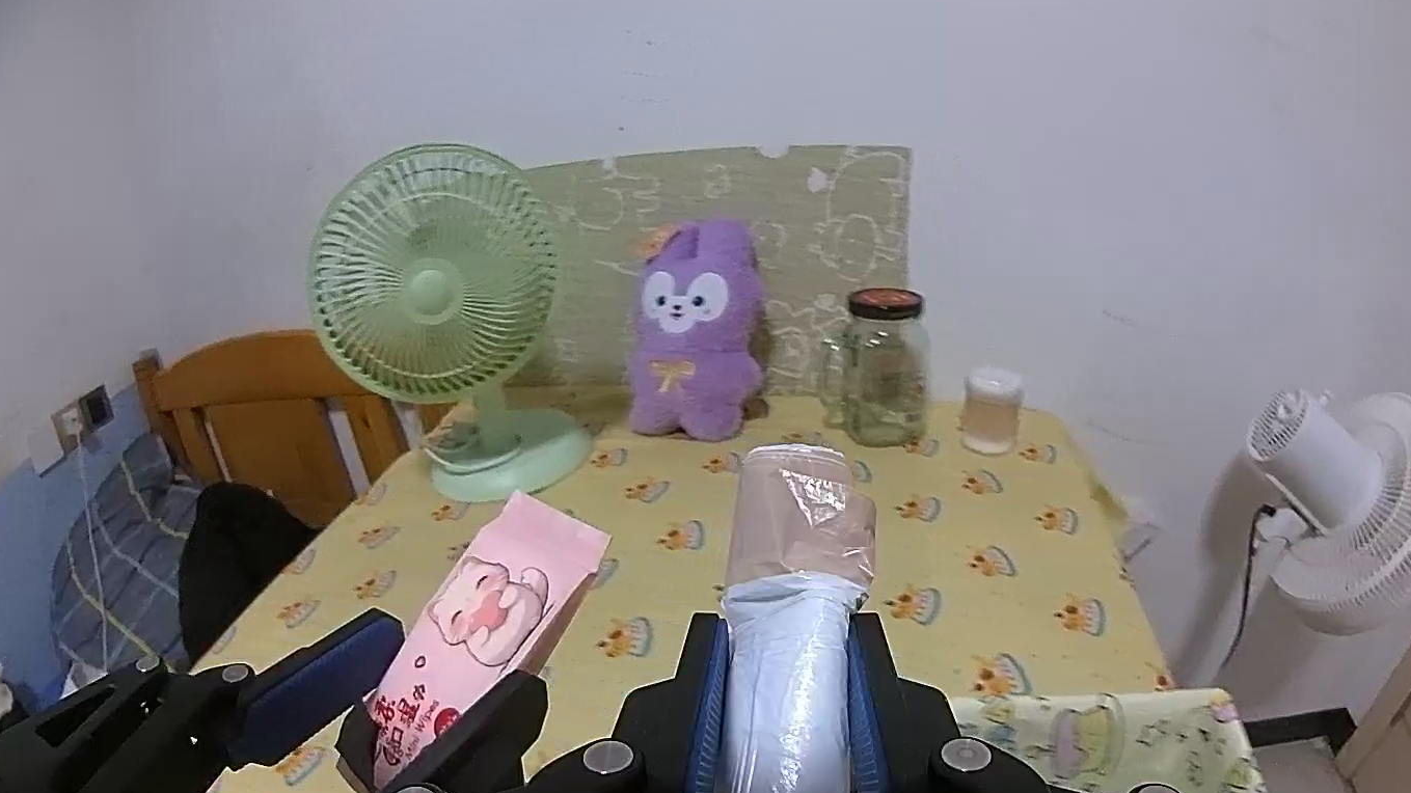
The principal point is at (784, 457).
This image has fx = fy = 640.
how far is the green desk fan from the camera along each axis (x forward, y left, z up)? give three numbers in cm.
40.2, 25.7, 15.7
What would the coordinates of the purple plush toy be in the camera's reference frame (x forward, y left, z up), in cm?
60.1, 8.0, 9.5
